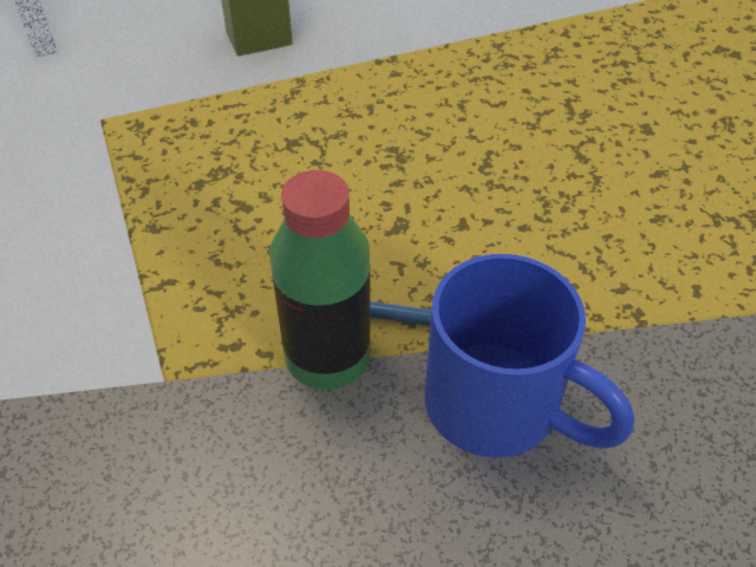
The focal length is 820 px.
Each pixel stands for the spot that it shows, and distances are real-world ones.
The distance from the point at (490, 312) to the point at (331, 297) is 3.8 in.
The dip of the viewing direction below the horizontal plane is 50 degrees.
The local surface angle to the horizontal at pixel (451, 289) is 90 degrees.
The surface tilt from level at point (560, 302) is 90 degrees.
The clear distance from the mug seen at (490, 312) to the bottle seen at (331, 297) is 1.3 in.
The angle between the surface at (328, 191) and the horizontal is 0 degrees.
